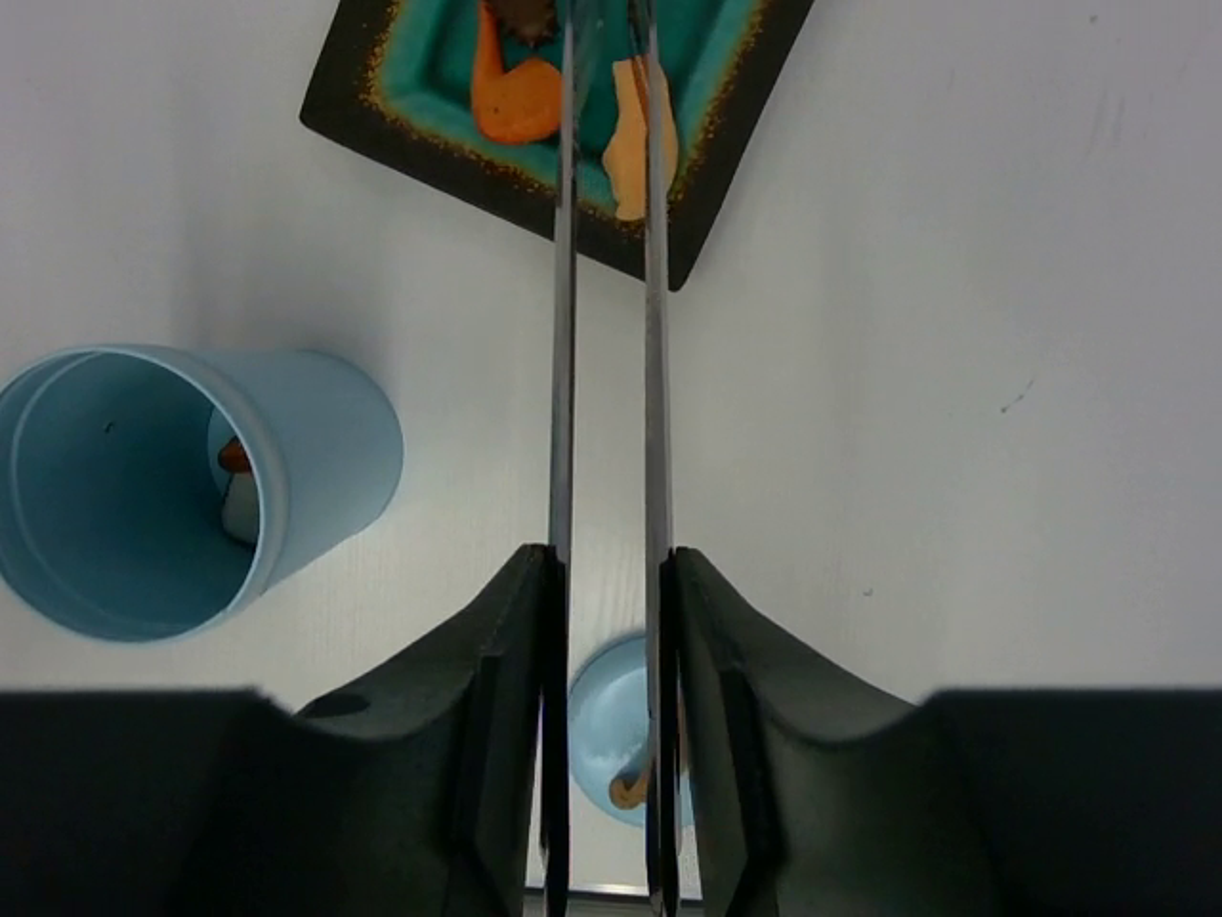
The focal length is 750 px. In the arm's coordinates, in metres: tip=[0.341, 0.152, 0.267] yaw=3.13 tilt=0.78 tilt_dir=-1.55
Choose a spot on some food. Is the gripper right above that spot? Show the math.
Food: at (625, 151)
Where the gripper would land: (629, 459)
Offset right in the picture ≈ -0.001 m
Offset up in the picture ≈ 0.151 m
Picture right, in the arm's axes = (cos(yaw), sin(yaw)) = (cos(3.13), sin(3.13)) = (-1.000, 0.012)
Picture up, in the arm's axes = (-sin(yaw), cos(yaw)) = (-0.012, -1.000)
Move = offset right × picture right + offset up × picture up = -0.001 × (-1.000, 0.012) + 0.151 × (-0.012, -1.000) = (-0.001, -0.151) m
Goal = tip + move = (0.341, 0.152) + (-0.001, -0.151) = (0.340, 0.001) m
Distance to move = √((-0.001)² + (-0.151)²) = 0.151 m
Lined up (within 0.02 m)? 0.151 ≥ 0.02, so no
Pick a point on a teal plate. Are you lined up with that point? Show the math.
Teal plate: at (388, 90)
Where the gripper would land: (629, 459)
Offset right in the picture ≈ -0.117 m
Offset up in the picture ≈ 0.185 m
Picture right, in the arm's axes = (cos(yaw), sin(yaw)) = (cos(3.13), sin(3.13)) = (-1.000, 0.012)
Picture up, in the arm's axes = (-sin(yaw), cos(yaw)) = (-0.012, -1.000)
Move = offset right × picture right + offset up × picture up = -0.117 × (-1.000, 0.012) + 0.185 × (-0.012, -1.000) = (0.115, -0.186) m
Goal = tip + move = (0.341, 0.152) + (0.115, -0.186) = (0.456, -0.034) m
Distance to move = √(0.115² + (-0.186)²) = 0.219 m
Lined up (within 0.02 m)? 0.219 ≥ 0.02, so no
